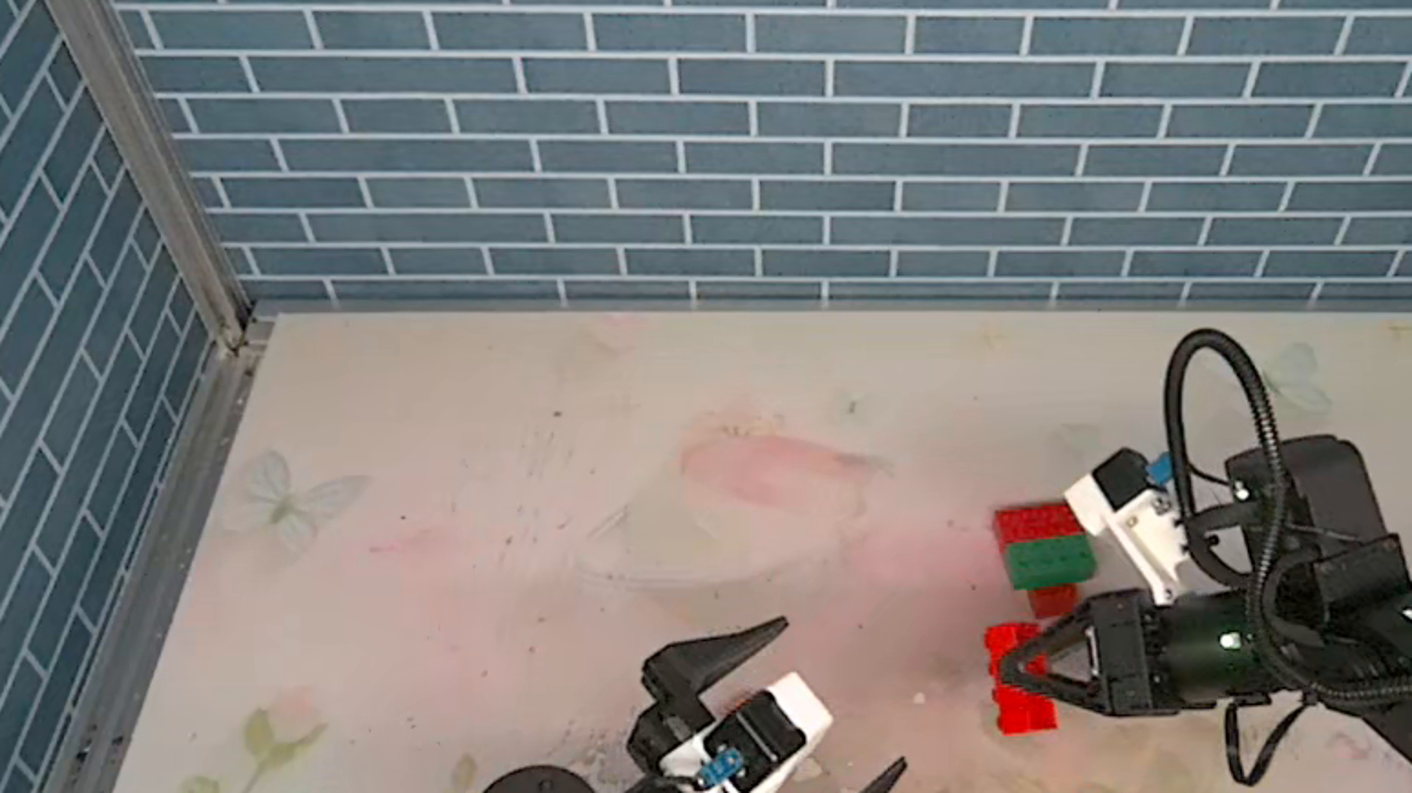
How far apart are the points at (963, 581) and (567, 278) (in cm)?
48.2
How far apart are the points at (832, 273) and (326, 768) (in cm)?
60.4
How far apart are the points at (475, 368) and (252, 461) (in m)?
0.202
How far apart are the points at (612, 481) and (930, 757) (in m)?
0.353
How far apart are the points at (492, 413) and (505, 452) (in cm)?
5.1
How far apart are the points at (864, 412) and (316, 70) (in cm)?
52.5
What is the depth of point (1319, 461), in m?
0.650
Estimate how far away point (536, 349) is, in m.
1.220
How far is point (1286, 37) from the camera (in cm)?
105.4
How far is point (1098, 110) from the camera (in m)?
1.106
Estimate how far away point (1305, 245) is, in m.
1.230
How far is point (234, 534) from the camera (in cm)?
108.0
